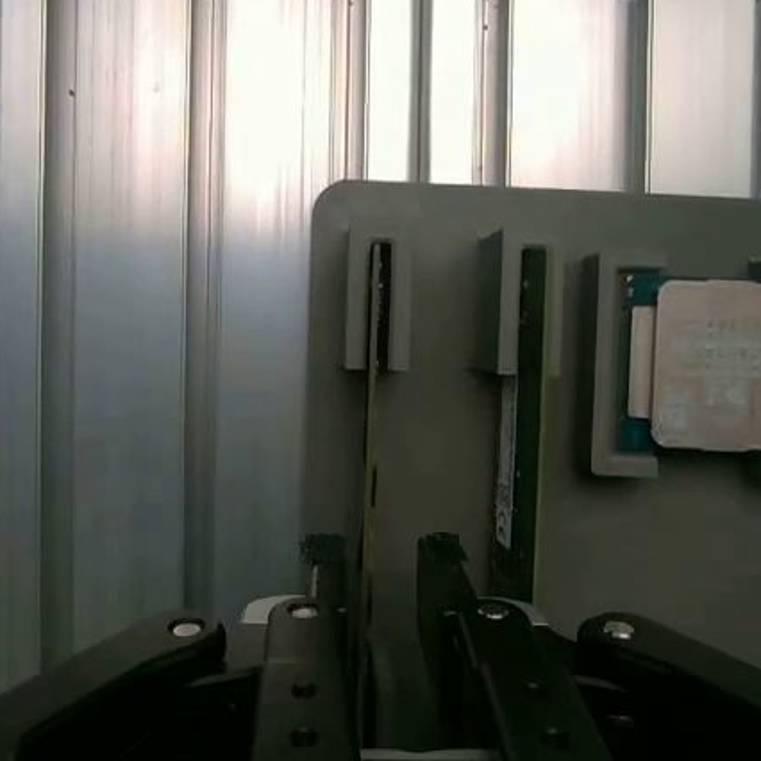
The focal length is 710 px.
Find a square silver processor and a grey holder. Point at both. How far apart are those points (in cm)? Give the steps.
Square silver processor: at (727, 365), depth ≈ 17.7 cm
Grey holder: at (442, 442), depth ≈ 18.8 cm
Gap in the image plane ≈ 7.4 cm
Depth gap = 18.8 - 17.7 = 1.1 cm
Straight-line distance = √(gap in the image plane² + depth gap²) = √(7.4² + 1.1²) = 7.5 cm
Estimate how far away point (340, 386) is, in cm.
19.0
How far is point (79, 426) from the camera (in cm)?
19.2
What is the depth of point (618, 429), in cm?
18.0
